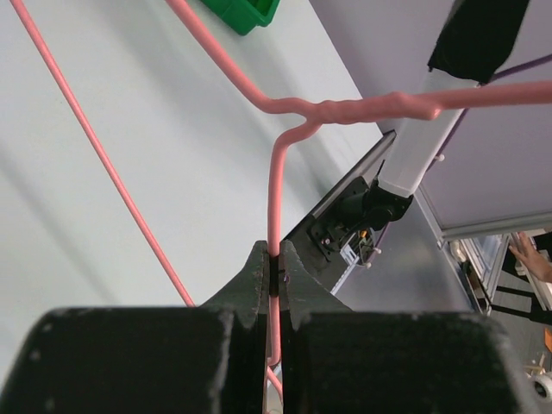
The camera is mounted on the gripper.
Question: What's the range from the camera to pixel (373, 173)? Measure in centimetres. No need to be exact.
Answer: 73 cm

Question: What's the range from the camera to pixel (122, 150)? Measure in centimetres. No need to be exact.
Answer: 40 cm

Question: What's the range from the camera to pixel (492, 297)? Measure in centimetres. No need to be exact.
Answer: 98 cm

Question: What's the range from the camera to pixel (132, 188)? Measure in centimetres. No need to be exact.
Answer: 40 cm

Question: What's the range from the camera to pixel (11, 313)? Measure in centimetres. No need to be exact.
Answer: 31 cm

